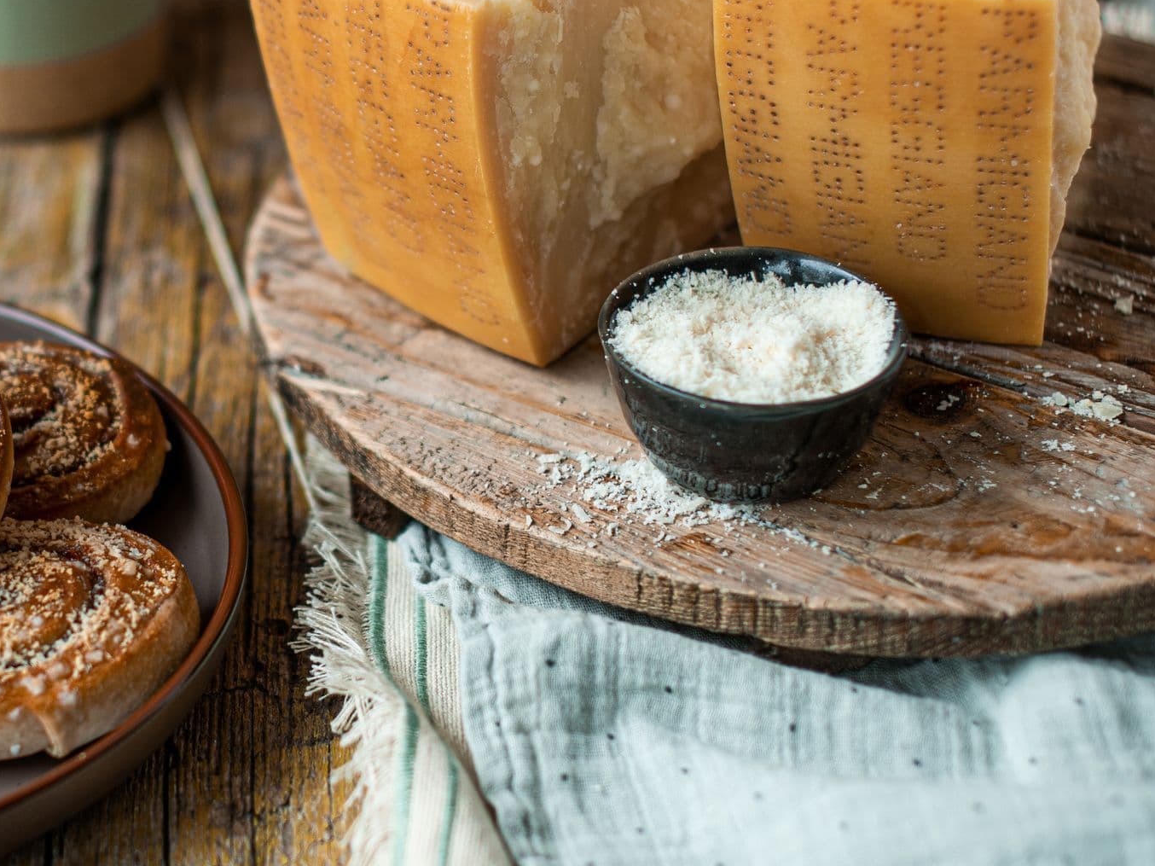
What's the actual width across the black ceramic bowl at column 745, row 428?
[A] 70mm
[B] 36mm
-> A
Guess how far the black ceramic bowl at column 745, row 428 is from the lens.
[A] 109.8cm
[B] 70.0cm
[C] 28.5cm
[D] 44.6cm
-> B
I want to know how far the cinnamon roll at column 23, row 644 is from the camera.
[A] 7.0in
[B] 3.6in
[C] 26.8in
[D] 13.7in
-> C
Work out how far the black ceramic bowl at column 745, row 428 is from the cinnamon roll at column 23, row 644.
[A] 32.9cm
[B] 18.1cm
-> B
